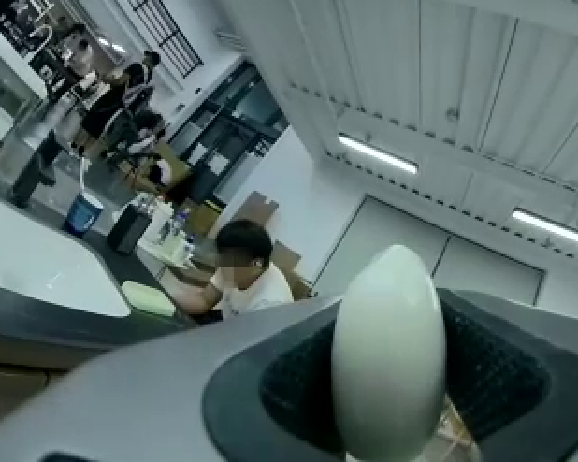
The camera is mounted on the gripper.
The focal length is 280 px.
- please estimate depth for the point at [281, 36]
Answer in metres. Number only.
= 2.952
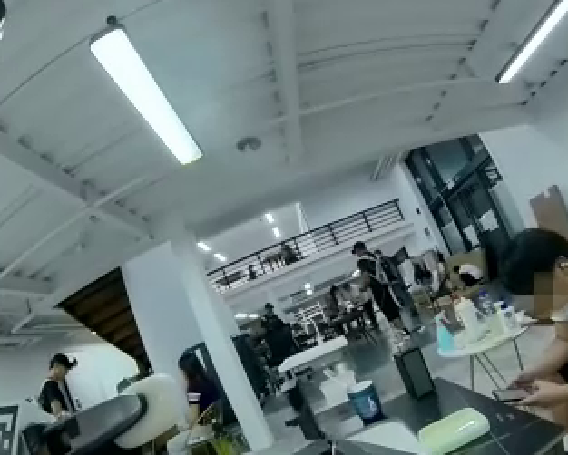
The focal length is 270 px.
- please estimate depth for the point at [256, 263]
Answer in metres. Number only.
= 4.884
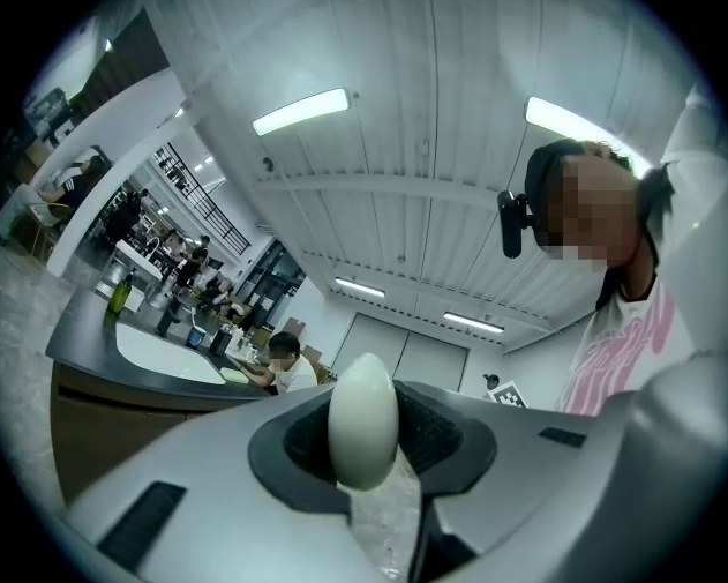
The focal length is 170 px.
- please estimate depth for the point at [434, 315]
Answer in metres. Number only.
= 4.215
